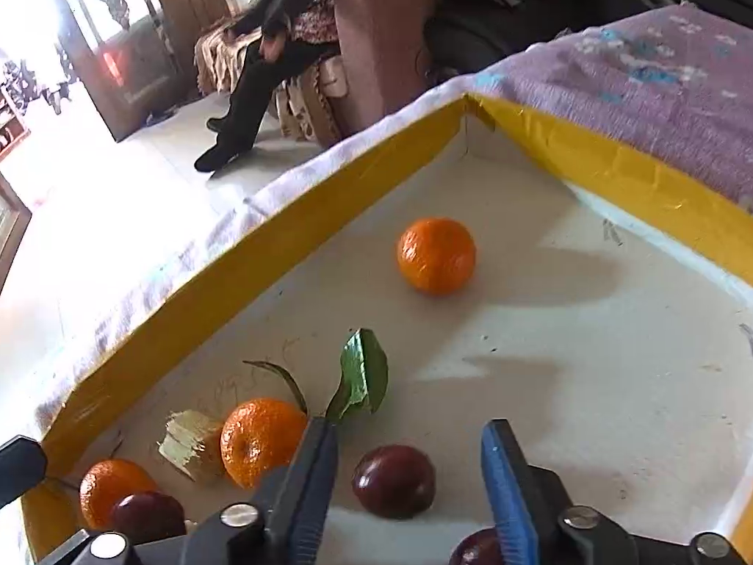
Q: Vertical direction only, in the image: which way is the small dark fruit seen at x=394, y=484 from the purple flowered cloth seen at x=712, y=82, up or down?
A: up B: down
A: B: down
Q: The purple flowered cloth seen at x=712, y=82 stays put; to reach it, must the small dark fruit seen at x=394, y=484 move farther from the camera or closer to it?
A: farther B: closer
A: A: farther
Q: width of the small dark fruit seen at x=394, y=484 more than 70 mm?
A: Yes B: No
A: B: No
